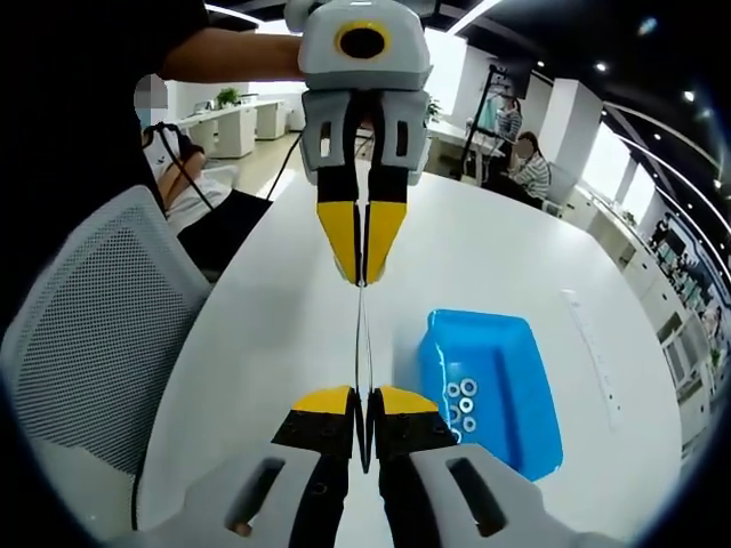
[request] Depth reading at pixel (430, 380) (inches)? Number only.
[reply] 8
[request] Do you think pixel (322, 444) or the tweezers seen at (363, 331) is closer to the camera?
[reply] pixel (322, 444)
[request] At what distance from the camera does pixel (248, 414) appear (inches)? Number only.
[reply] 6
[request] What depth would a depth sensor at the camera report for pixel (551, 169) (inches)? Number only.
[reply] 63
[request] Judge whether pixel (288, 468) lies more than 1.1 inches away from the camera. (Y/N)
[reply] Y
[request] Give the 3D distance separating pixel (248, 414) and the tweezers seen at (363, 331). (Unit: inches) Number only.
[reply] 6
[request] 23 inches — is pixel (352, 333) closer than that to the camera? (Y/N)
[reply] Y
